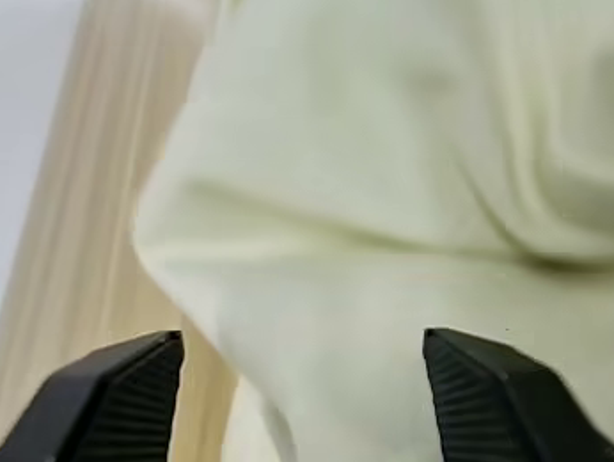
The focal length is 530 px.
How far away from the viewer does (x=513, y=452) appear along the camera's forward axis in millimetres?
64

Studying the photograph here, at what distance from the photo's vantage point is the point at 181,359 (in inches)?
3.81

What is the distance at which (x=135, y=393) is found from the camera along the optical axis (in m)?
0.077

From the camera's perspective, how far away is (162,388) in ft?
0.290

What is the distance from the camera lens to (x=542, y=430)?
0.202 ft

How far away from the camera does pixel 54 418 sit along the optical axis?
6.3 centimetres

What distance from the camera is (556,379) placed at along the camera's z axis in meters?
0.070
